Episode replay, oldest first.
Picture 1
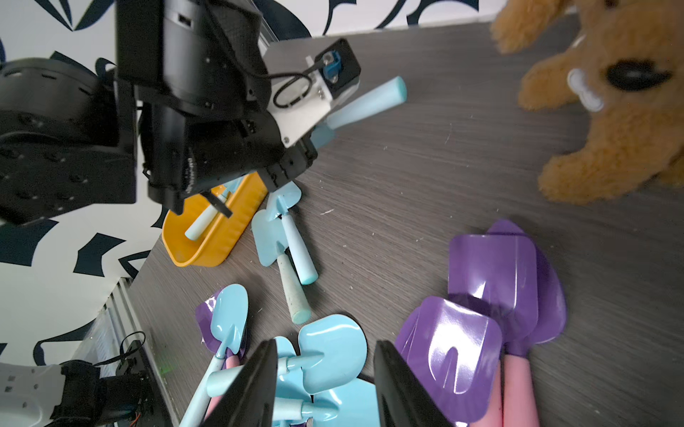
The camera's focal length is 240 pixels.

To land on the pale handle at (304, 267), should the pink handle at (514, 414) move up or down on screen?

up

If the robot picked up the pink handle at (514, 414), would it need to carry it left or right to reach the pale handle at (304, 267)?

left

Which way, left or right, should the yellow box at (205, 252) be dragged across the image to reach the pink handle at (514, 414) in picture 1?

right

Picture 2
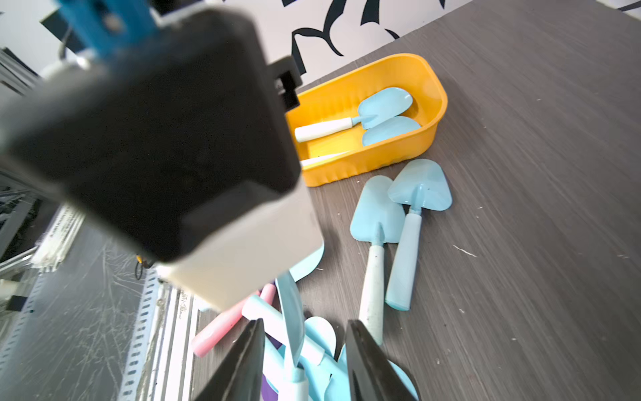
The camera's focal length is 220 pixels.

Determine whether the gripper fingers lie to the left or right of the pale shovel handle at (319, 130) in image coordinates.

left

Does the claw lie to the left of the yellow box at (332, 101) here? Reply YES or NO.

YES.

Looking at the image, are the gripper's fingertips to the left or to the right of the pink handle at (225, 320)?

right

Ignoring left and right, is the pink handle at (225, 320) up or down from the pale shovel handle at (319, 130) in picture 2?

down

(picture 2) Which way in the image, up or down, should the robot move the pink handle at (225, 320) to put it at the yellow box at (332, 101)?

up

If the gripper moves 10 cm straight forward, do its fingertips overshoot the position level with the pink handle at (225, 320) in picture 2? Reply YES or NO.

NO.

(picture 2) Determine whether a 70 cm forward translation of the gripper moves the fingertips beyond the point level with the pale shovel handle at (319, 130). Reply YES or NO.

YES.

